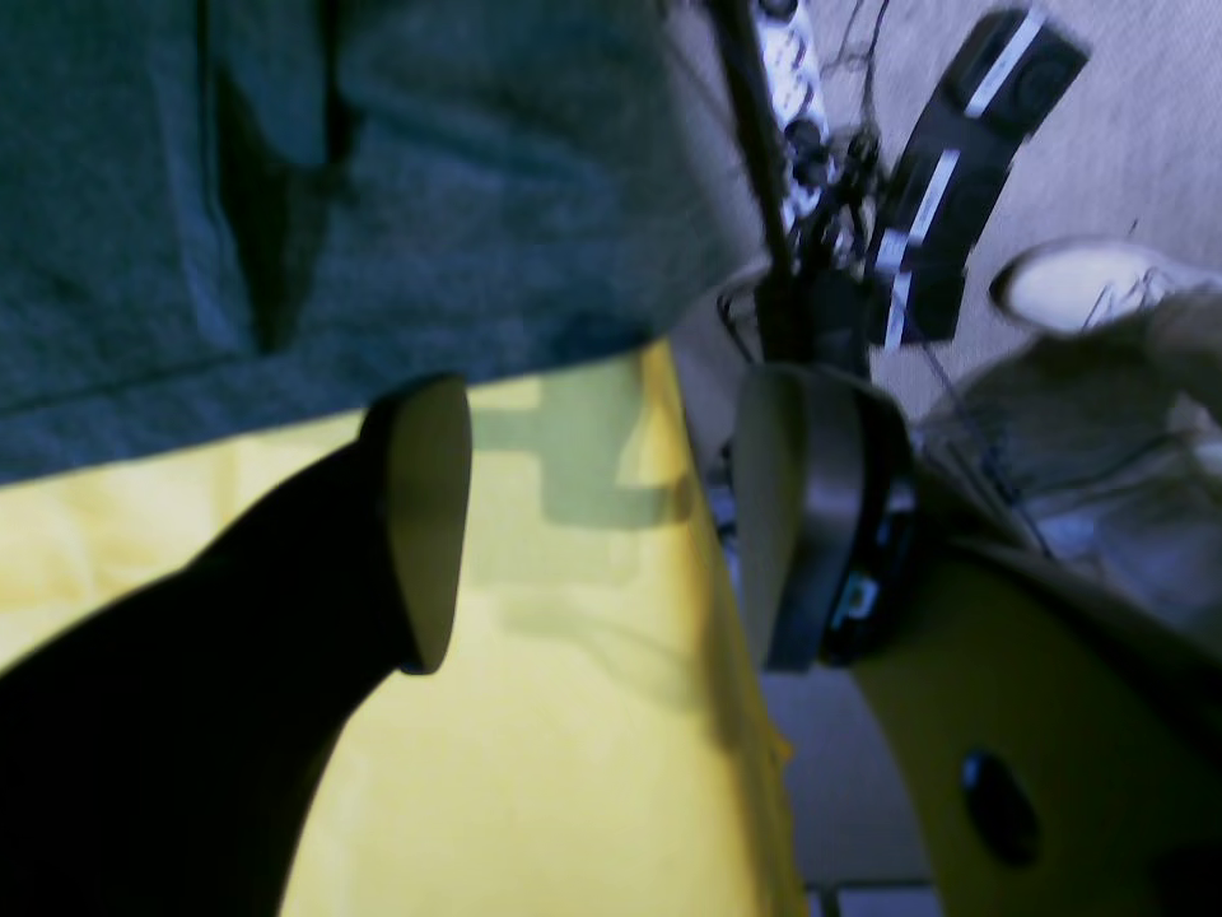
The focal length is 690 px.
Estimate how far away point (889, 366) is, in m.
0.933
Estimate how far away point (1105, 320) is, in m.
0.864
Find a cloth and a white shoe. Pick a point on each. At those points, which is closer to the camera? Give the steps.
Cloth: pixel (177, 214), depth ≈ 15.6 cm
White shoe: pixel (1082, 282), depth ≈ 83.9 cm
Comparison: 15.6 < 83.9
Answer: cloth
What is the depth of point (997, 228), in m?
0.860
